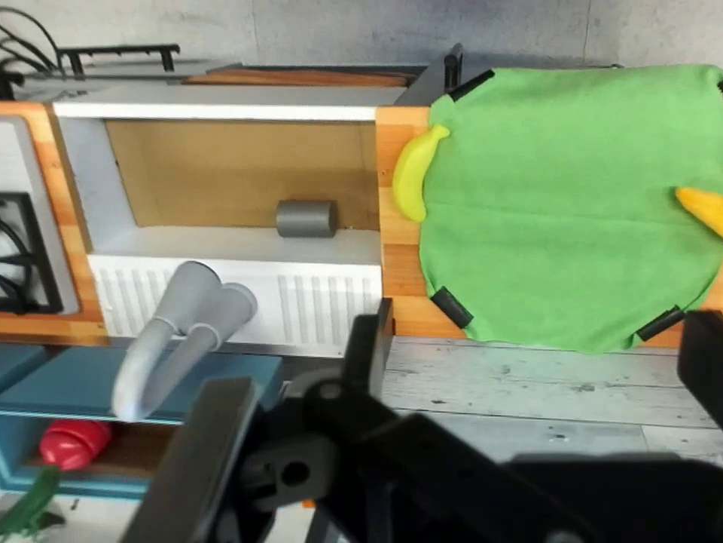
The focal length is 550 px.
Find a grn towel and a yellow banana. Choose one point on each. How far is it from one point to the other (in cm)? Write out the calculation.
Grn towel: pixel (565, 250), depth ≈ 53.2 cm
Yellow banana: pixel (419, 151), depth ≈ 48.3 cm
Offset in the image plane ≈ 16.3 cm
Depth offset = 53.2 − 48.3 = 4.9 cm
Distance = √(offset in the image plane² + depth offset²) = √(16.3² + 4.9²) = 17.0 cm
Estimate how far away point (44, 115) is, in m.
0.586
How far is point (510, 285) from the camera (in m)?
0.550
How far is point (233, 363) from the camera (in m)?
0.613
